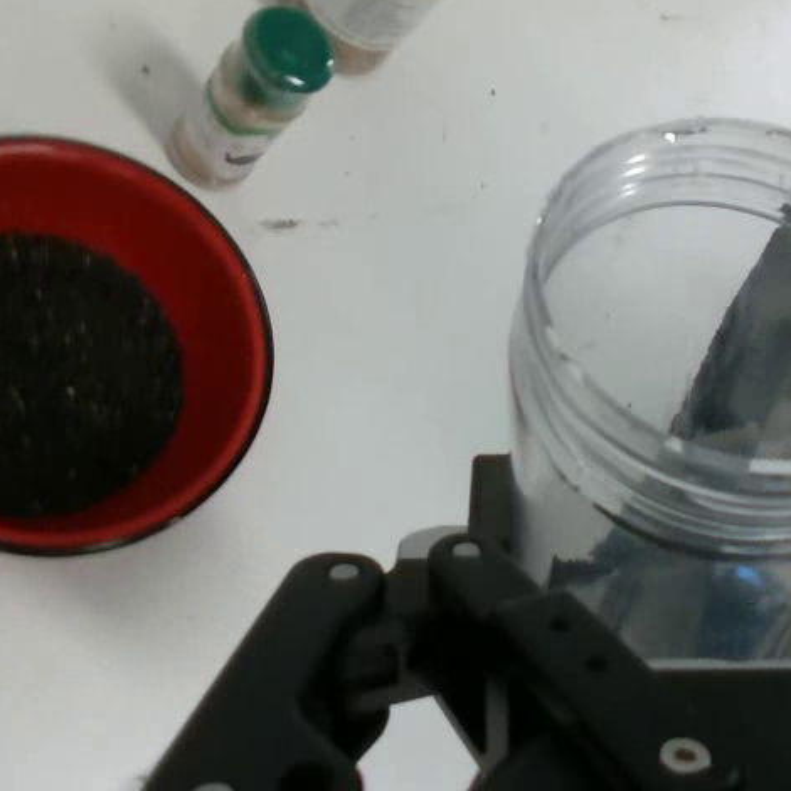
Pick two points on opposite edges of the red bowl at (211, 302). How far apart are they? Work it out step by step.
Actual size ~ 14.9 cm
Opposite edges: (115, 153), (115, 546)
Apparent size = 546 - 153 = 393 px
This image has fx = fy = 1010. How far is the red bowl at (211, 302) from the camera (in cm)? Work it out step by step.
Distance = focal length * actual size / apparent size = 1010 * 14.9 / 393 = 38.3 cm
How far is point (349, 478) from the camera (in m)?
0.483
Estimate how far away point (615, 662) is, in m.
0.108
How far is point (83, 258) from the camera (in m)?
0.416
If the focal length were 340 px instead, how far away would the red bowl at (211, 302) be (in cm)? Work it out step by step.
Distance = focal length * actual size / apparent size = 340 * 14.9 / 393 = 12.9 cm
